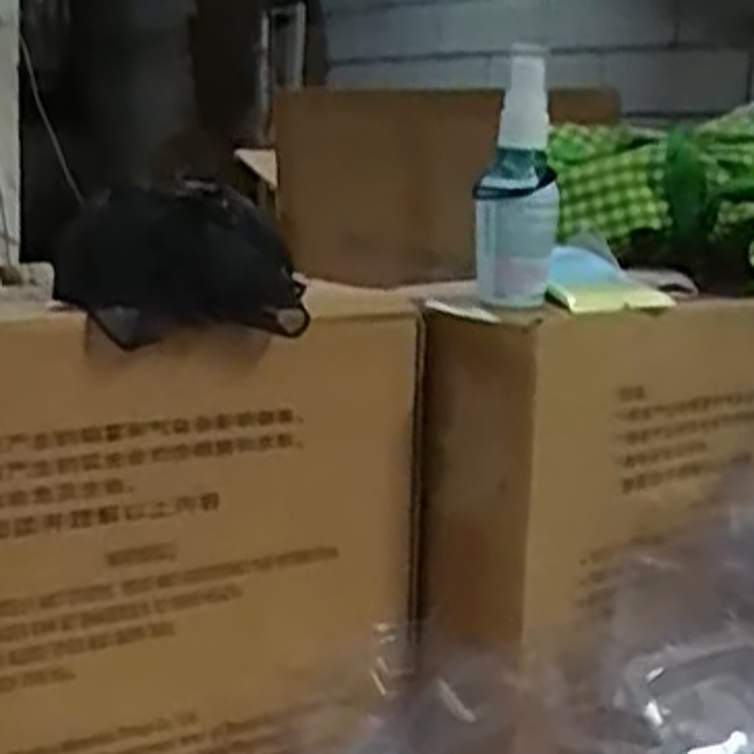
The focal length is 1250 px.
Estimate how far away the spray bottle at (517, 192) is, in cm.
59.1
